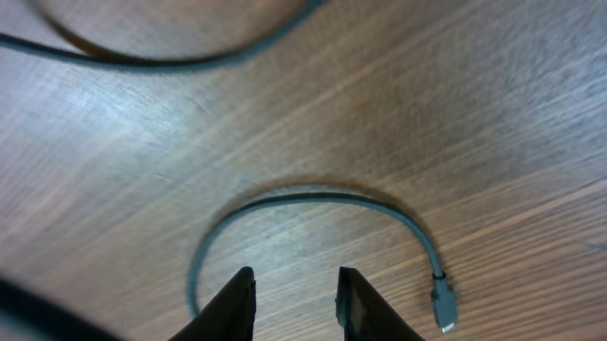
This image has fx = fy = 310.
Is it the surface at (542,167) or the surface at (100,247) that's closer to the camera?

surface at (542,167)

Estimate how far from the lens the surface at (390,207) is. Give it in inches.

5.2

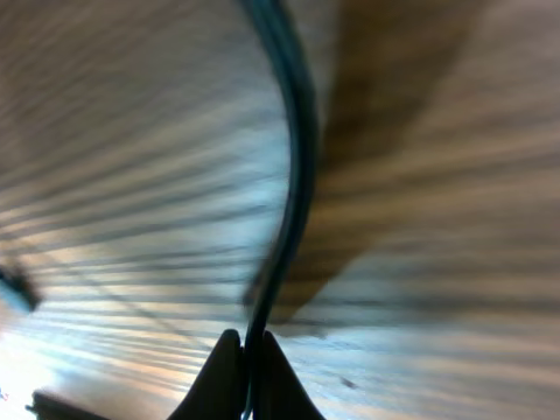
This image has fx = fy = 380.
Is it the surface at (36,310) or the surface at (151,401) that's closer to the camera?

surface at (36,310)

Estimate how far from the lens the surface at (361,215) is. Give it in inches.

2.4

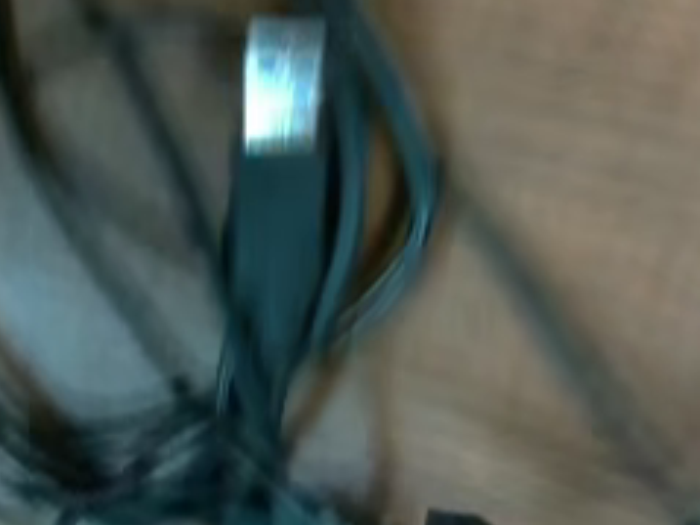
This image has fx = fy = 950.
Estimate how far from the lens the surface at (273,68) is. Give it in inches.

5.9

